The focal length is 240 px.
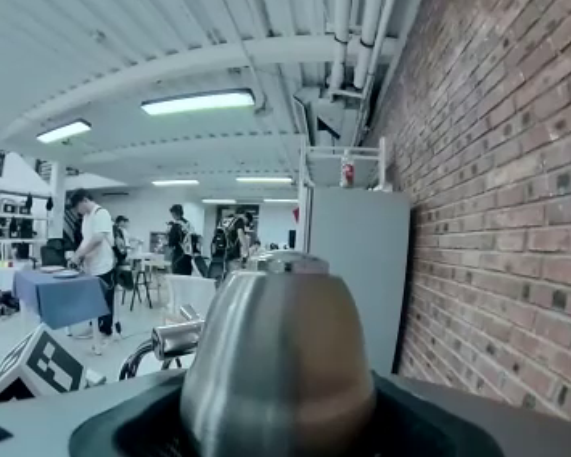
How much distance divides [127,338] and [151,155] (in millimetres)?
3166

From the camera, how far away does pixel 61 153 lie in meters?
3.771

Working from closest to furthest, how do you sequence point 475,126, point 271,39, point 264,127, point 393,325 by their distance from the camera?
1. point 475,126
2. point 393,325
3. point 271,39
4. point 264,127

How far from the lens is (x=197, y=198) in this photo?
4.177 m

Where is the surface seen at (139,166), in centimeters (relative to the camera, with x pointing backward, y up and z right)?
(-419.4, 122.9, -277.9)

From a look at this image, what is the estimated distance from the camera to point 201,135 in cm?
382.6

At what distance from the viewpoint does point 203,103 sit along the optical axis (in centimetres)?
218.0

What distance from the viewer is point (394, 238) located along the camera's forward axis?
1.127 metres

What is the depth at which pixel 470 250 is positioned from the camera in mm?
693

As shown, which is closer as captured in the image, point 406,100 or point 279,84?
point 406,100

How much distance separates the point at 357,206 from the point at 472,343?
75.8cm

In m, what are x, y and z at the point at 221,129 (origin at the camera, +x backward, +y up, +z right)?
(-3.611, 1.551, -0.989)

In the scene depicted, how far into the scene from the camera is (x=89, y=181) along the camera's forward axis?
14.319ft

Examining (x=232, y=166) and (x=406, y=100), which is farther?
(x=232, y=166)

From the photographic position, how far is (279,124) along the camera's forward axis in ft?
11.205

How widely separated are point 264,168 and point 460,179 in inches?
136.18

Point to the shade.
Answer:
(275, 380)

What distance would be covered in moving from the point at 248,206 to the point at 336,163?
2.551 metres
